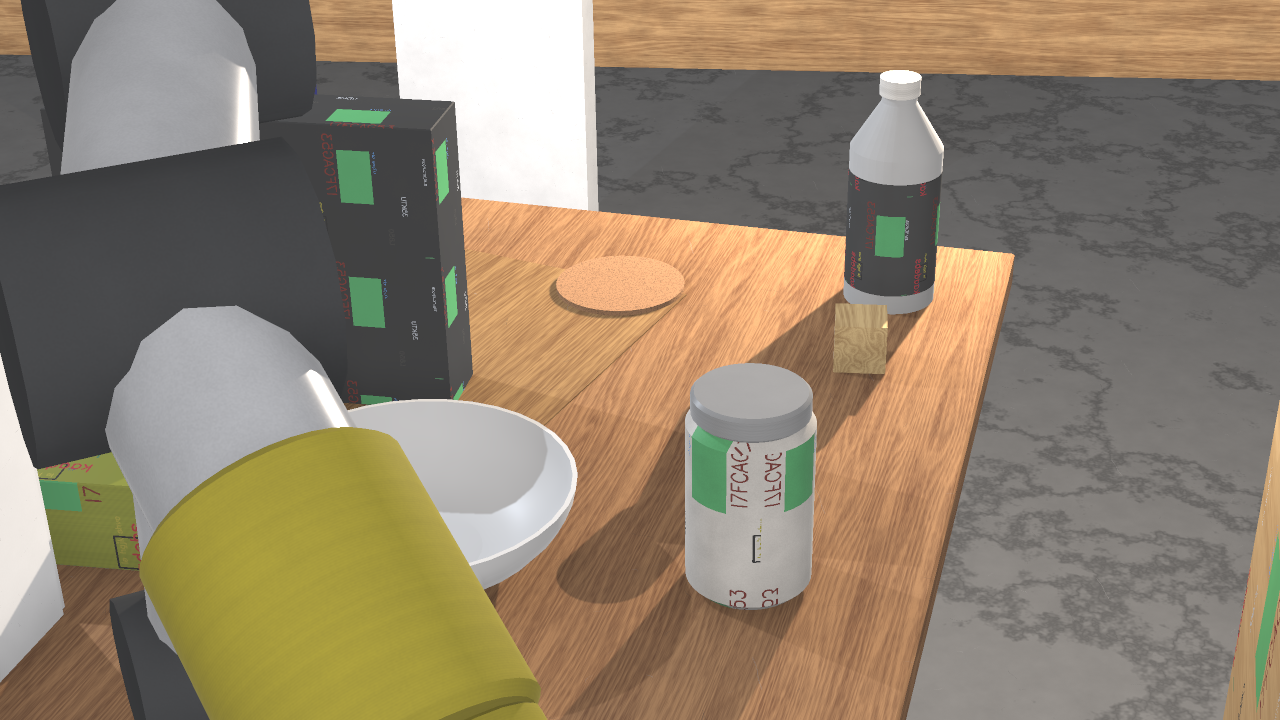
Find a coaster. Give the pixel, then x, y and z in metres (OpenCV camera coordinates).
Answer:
[620,285], at (-0.015, -0.058, 1.385)

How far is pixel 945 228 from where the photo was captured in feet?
11.05

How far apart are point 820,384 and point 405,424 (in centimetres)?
30.3

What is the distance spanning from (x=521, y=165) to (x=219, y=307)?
229.9 centimetres

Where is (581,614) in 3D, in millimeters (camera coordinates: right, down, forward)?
(-34, 146, 1012)

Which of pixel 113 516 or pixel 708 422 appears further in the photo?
pixel 113 516

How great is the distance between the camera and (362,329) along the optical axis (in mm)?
1201

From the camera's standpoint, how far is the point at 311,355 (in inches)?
18.31

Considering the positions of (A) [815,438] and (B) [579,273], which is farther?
(B) [579,273]

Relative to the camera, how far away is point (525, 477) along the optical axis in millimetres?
1099

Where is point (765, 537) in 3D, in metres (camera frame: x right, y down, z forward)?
(0.070, 0.099, 0.984)

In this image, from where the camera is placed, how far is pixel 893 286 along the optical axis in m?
1.33

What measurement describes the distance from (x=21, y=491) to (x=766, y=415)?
1.339 ft

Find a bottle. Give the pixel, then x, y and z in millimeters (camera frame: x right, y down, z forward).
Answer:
(894, 201), at (187, -117, 1302)

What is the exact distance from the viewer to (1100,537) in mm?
2435

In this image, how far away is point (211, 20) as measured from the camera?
0.55 metres

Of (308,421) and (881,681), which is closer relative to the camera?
(308,421)

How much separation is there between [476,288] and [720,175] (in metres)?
2.27

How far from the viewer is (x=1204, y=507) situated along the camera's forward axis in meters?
2.50
